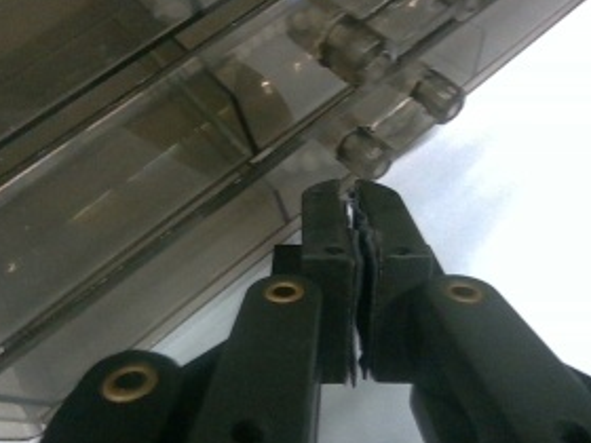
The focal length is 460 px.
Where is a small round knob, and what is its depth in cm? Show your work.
Location: (366, 150)
Edges: (346, 135), (383, 172)
Size in the image = sqrt((383 - 346)^2 + (172 - 135)^2) = 52 px
Physical size: about 1.3 cm
Distance = focal length * physical size / size in the image = 460 * 1.3 / 52 = 11.5 cm
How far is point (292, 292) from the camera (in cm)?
6.6
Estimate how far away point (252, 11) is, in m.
0.069
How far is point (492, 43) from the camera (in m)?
0.128
